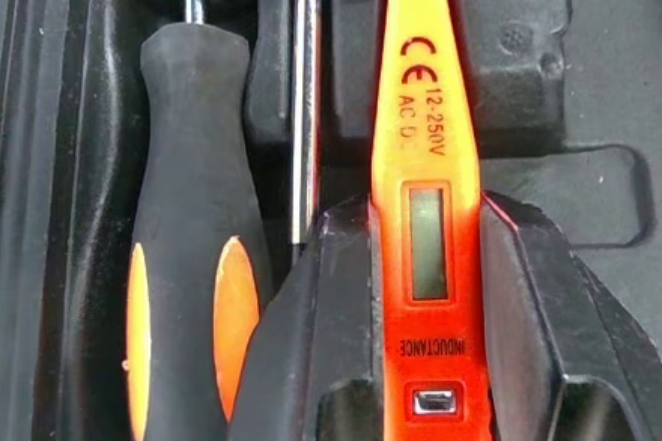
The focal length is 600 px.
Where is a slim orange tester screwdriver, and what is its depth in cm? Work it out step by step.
Location: (412, 107)
Endpoints: (370, 201), (480, 196)
Apparent span = sqrt((480 - 370)^2 + (201 - 196)^2) = 110 px
Real span: about 1.7 cm
Distance from the camera = focal length * real span / apparent span = 600 * 1.7 / 110 = 9.3 cm
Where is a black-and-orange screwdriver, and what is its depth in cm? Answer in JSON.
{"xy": [190, 318], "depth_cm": 9.1}
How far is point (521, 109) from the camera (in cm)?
9.8
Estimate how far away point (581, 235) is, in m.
0.109
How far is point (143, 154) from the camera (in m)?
0.105
